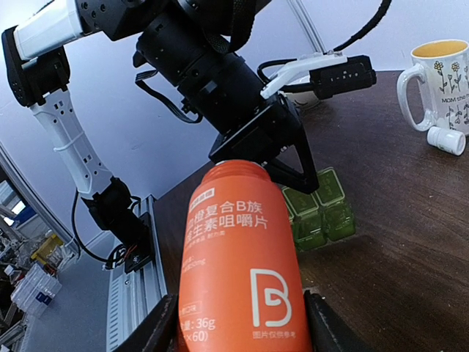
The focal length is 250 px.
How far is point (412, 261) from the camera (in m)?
0.18
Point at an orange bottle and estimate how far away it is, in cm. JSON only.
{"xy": [242, 303], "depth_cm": 7.0}
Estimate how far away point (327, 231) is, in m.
0.23
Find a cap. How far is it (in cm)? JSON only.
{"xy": [447, 139], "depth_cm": 23.0}
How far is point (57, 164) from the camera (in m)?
0.57
